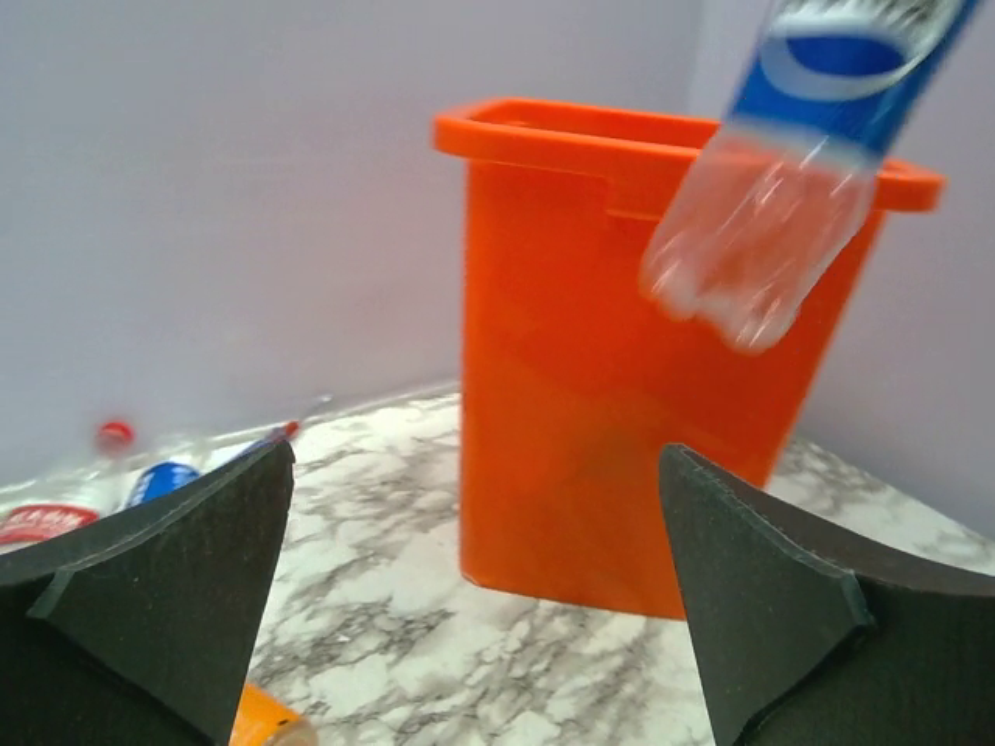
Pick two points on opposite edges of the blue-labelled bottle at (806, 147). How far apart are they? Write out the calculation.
Actual span ≈ 4.9 cm
Edges: (731, 107), (873, 183)
Span in pixels = √((873 − 731)² + (183 − 107)²) = 161 px
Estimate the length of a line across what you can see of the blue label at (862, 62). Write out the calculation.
Actual span ≈ 4.8 cm
Edges: (763, 37), (929, 79)
Span in pixels = √((929 − 763)² + (79 − 37)²) = 171 px
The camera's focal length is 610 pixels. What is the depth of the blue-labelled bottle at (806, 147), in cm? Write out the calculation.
Depth = focal length × actual span / span in pixels = 610 × 4.9 / 161 = 18.6 cm
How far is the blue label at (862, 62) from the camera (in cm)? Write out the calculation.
Depth = focal length × actual span / span in pixels = 610 × 4.8 / 171 = 17.1 cm
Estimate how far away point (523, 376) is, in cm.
42.3
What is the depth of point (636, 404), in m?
0.420
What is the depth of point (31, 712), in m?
0.068
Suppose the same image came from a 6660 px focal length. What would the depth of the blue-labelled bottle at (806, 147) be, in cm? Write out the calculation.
Depth = focal length × actual span / span in pixels = 6660 × 4.9 / 161 = 202.7 cm
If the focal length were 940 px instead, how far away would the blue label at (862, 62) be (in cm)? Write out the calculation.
Depth = focal length × actual span / span in pixels = 940 × 4.8 / 171 = 26.4 cm
